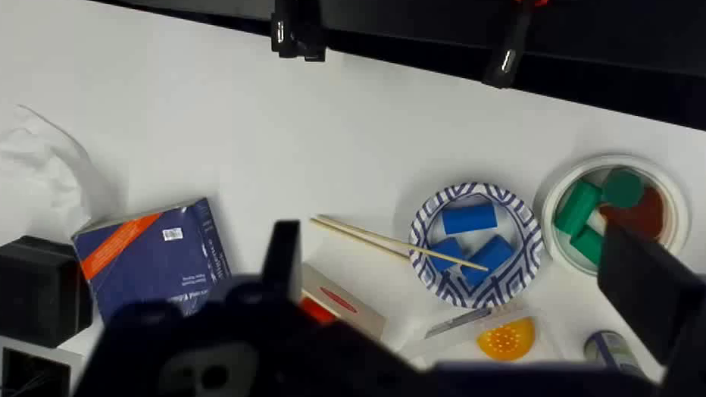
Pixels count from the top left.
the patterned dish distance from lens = 64.7 cm.
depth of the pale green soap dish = Not in the image.
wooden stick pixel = (401, 242)
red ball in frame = No.
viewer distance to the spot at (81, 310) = 78.1 cm.
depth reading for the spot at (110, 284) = 74.2 cm.
